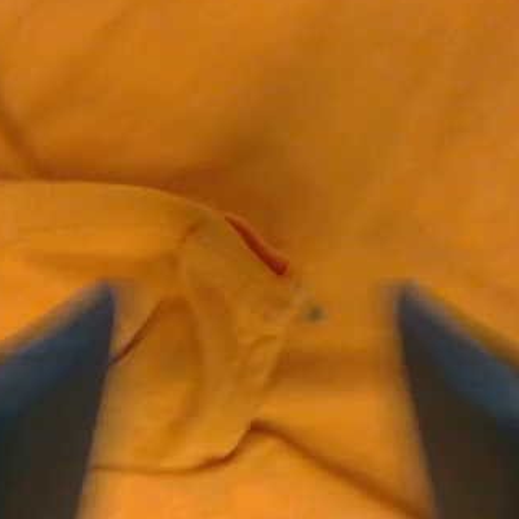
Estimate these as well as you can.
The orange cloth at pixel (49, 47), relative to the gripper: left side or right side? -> left
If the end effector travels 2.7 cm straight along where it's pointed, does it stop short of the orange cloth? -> yes
